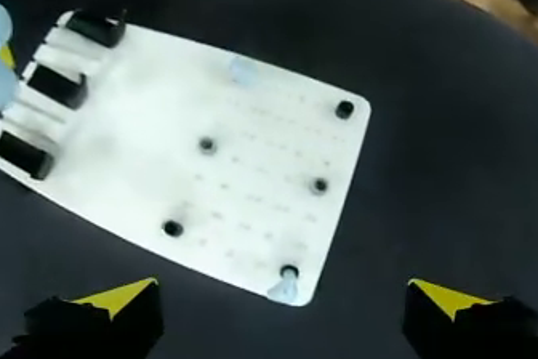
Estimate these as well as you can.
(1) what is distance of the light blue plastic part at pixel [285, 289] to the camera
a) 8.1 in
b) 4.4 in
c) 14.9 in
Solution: a
